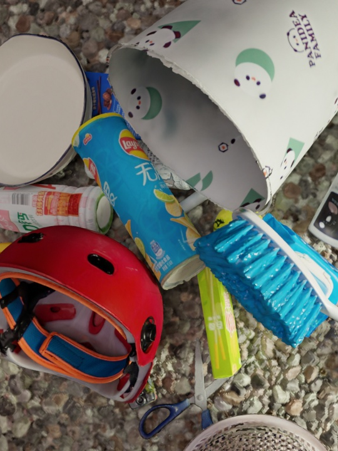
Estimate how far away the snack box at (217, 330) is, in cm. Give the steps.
Edges: (207, 268), (225, 378)
True size across the line of sight ≈ 13.9 cm
Apparent size = sqrt((225 - 207)^2 + (378 - 268)^2) = 111 px
Focal length ≈ 570 px
Distance = focal length * true size / apparent size = 570 * 13.9 / 111 = 71.4 cm
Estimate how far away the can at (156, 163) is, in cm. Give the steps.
Edges: (86, 174), (191, 187)
True size across the line of sight ≈ 13.9 cm
Apparent size = sqrt((191 - 86)^2 + (187 - 174)^2) = 106 px
Distance = focal length * true size / apparent size = 570 * 13.9 / 106 = 74.7 cm
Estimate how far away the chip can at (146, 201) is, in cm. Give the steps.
Edges: (89, 119), (192, 277)
True size across the line of sight ≈ 22.1 cm
Apparent size = sqrt((192 - 89)^2 + (277 - 119)^2) = 189 px
Distance = focal length * true size / apparent size = 570 * 22.1 / 189 = 66.7 cm
